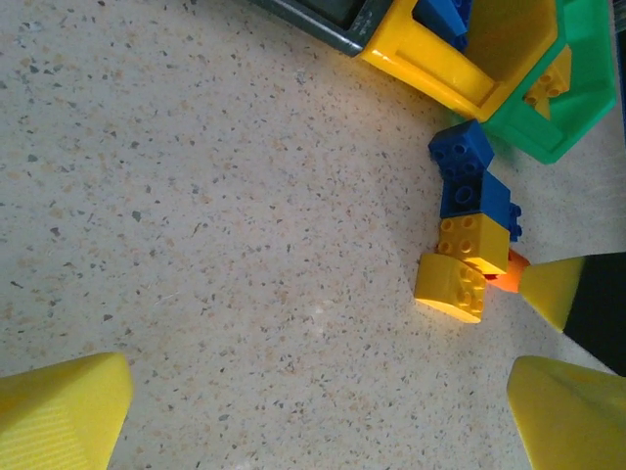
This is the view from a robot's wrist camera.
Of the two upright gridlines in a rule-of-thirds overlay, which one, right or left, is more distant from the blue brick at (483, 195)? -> left
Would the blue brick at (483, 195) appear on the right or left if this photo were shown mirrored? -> left
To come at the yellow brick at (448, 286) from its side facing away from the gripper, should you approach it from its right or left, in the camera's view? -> right
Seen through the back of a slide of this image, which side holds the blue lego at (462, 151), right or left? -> left
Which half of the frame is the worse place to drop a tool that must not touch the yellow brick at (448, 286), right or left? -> right
